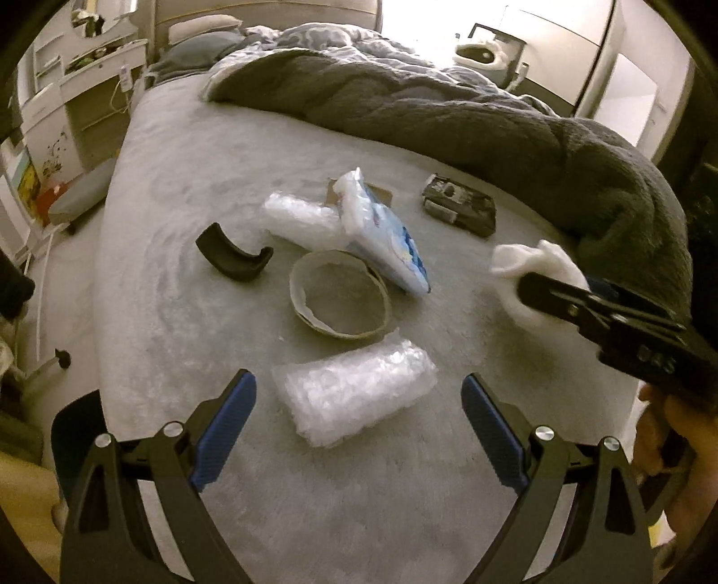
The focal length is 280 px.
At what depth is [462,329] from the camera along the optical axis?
0.535 ft

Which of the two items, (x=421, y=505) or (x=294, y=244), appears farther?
(x=294, y=244)

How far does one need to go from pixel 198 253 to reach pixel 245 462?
138 mm

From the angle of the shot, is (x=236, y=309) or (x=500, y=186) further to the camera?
(x=500, y=186)

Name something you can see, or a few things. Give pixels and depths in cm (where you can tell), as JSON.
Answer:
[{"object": "cardboard tape ring", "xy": [341, 294]}, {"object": "grey bed", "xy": [180, 189], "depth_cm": 21.0}, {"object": "dark fluffy blanket", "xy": [471, 117], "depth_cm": 23.7}, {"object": "black packet", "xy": [460, 205], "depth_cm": 22.1}]

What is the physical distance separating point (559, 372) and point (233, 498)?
217mm

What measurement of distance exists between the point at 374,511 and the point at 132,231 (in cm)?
27.0

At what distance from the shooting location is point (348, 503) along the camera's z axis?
100 millimetres

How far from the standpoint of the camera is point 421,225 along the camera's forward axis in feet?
0.703

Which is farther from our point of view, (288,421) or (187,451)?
(288,421)

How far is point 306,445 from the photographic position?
114mm

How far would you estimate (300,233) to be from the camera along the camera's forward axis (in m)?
0.158

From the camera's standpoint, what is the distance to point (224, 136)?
27.7 centimetres

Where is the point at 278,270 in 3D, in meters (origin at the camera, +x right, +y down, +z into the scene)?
(-0.049, -0.017, 0.168)

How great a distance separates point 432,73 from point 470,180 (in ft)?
2.987

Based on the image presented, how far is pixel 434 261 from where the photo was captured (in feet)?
0.633

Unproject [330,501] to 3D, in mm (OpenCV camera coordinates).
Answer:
(-12, 92, 100)

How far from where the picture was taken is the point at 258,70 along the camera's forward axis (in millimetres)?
297
